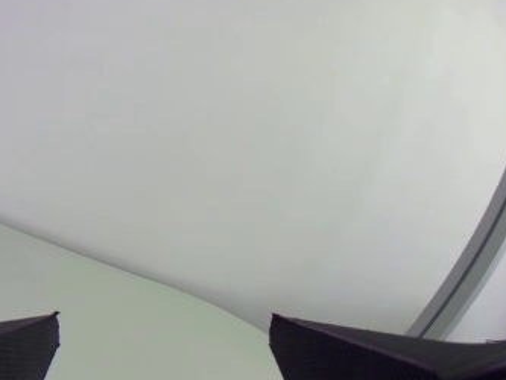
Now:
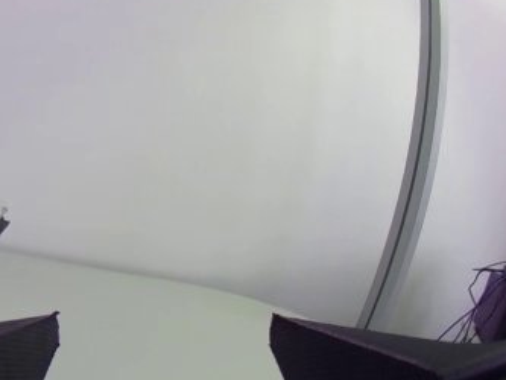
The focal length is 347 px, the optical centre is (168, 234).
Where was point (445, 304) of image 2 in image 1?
hidden
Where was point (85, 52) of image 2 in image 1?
out of view
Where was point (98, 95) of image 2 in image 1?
[127, 53]
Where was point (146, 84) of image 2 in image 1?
[192, 52]
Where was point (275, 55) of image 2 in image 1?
[361, 55]
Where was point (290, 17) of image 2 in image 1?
[389, 14]
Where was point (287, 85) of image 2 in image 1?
[365, 96]
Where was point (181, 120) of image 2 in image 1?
[227, 107]
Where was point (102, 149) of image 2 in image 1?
[120, 123]
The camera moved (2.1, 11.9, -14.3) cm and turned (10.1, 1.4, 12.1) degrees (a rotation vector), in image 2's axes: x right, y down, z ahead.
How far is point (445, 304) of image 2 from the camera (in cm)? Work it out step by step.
Same point in image 1: hidden, so can't triangulate
Estimated depth ≈ 94.5 cm
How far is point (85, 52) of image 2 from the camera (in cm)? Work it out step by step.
Same point in image 1: out of view, so can't triangulate
Estimated depth ≈ 66.7 cm
